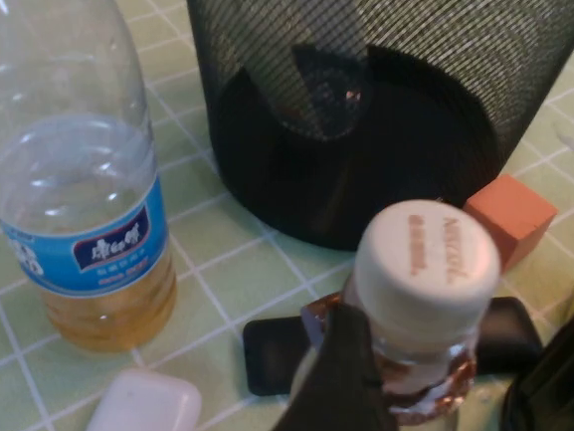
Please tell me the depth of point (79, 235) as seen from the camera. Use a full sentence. The range from the camera to point (79, 235) is 21.8 centimeters.
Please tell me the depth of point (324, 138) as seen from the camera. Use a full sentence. The range from the camera to point (324, 138) is 28.1 centimeters.
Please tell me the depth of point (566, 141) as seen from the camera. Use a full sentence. The range from the camera to point (566, 141) is 39.9 centimeters.
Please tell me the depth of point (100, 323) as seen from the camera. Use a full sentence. The range from the camera to point (100, 323) is 27.0 centimeters.
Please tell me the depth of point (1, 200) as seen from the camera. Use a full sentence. The range from the camera to point (1, 200) is 20.4 centimeters.
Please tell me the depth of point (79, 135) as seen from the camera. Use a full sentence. The range from the camera to point (79, 135) is 19.3 centimeters.
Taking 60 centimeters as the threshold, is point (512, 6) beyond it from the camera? No.
